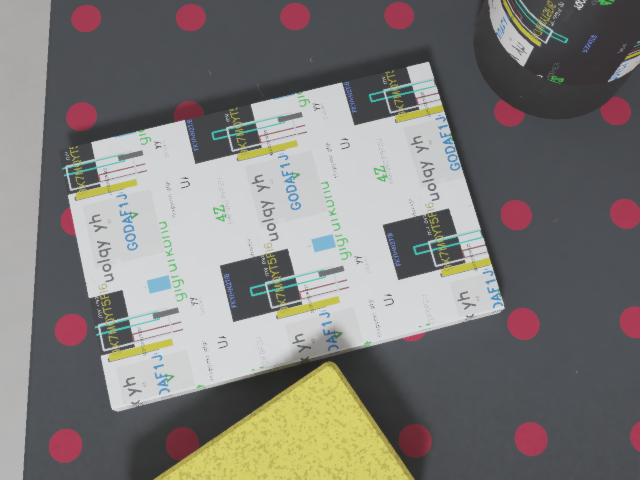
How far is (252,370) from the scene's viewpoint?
0.402 metres

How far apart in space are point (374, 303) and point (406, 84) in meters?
0.103

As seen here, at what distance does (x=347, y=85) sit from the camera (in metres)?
0.434

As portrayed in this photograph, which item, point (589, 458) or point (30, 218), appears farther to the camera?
point (30, 218)

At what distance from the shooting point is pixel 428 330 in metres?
0.418

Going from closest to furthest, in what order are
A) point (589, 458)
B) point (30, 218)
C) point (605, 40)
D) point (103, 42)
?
1. point (605, 40)
2. point (589, 458)
3. point (103, 42)
4. point (30, 218)

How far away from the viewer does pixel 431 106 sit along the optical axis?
17.00 inches

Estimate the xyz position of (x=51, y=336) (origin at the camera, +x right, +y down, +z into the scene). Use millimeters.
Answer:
(-119, 43, 418)

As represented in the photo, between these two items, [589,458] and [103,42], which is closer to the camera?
[589,458]

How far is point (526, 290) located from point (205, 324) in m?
0.144

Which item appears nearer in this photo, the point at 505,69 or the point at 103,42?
the point at 505,69

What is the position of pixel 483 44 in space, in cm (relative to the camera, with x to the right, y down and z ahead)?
(7.5, -8.9, 43.3)

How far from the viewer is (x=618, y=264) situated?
428mm

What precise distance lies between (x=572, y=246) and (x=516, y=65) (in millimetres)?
86

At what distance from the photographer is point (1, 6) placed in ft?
4.273

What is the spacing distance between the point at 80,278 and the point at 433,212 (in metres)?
0.161

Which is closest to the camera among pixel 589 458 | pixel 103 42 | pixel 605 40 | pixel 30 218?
pixel 605 40

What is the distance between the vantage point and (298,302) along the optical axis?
410 mm

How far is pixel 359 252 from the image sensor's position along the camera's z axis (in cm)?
41.5

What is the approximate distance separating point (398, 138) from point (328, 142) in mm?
32

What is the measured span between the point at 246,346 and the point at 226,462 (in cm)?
5.3

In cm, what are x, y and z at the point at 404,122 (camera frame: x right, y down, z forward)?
(3.8, -5.3, 43.0)

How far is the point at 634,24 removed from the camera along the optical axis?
1.150 ft
